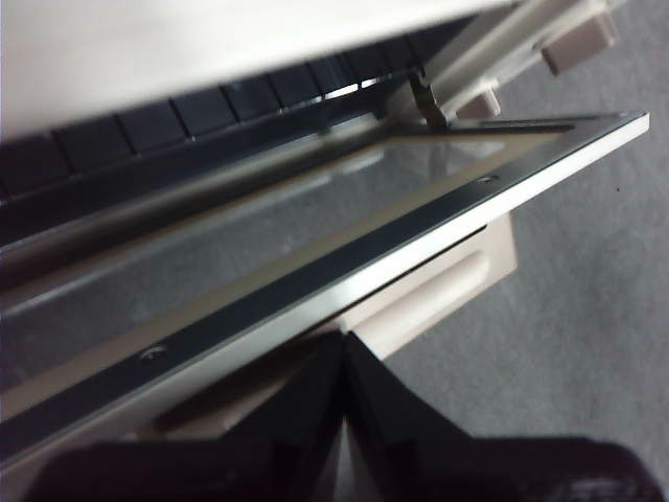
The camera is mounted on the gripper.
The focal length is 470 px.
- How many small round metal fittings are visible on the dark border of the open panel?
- Two small round metal fittings are visible on the dark border.
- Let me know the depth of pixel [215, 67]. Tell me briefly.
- Pixel [215, 67] sits 11.8 centimeters from the camera.
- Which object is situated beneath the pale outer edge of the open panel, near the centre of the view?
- A beige piece with a rounded bar is situated beneath the pale edge of the panel.
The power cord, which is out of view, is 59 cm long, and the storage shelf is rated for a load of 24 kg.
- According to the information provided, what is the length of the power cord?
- It is 59 cm.
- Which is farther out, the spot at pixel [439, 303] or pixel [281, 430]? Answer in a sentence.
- Out of the spot at pixel [439, 303] and pixel [281, 430], the one further from the camera is the spot at pixel [439, 303].
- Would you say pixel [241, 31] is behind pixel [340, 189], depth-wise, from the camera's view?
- Nope
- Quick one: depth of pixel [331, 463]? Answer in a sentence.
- Relative to the camera, pixel [331, 463] sits at a depth of 10.5 centimeters.
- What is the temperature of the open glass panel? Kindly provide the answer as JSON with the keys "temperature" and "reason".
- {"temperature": null, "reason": "The temperature cannot be determined from the photo."}
